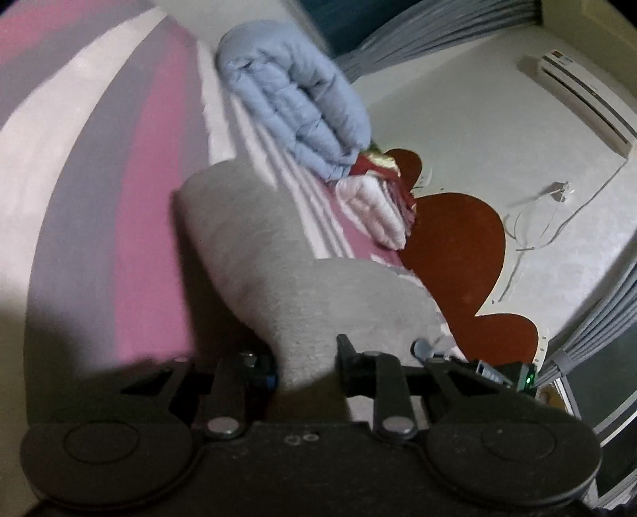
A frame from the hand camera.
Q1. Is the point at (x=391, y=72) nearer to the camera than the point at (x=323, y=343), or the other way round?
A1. The point at (x=323, y=343) sits closer.

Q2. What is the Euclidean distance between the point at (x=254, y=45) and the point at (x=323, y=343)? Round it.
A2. Roughly 72 centimetres in a straight line.

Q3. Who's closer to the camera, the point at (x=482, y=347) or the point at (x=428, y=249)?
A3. The point at (x=482, y=347) is closer to the camera.

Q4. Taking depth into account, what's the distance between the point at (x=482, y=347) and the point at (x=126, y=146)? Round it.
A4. It comes to 130 centimetres.

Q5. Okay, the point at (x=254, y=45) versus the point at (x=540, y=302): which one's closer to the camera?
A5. That's the point at (x=254, y=45).

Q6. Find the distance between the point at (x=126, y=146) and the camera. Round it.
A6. About 18 centimetres.

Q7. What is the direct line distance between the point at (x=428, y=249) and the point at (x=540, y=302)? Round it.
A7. It's about 60 centimetres.

